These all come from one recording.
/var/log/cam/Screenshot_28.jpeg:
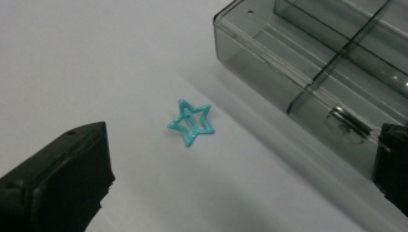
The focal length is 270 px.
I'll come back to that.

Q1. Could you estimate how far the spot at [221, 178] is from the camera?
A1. 16.2 centimetres

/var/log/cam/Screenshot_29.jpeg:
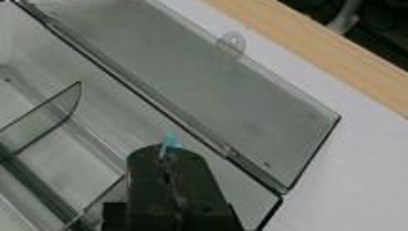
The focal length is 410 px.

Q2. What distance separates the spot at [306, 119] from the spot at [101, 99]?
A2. 13.7 centimetres

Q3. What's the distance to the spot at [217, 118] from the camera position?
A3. 26.7 centimetres

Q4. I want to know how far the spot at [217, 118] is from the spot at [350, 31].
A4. 153.2 centimetres

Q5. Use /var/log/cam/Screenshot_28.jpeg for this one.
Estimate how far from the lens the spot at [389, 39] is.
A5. 19.5 centimetres

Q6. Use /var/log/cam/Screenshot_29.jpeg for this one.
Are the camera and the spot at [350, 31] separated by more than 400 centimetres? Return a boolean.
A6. false

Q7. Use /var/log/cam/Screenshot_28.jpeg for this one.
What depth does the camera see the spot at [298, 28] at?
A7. 20.6 centimetres

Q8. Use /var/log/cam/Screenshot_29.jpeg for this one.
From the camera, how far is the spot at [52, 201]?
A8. 18.1 centimetres

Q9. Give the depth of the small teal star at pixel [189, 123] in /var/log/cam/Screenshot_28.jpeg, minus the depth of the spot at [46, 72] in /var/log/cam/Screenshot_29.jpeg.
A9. -6.8 centimetres

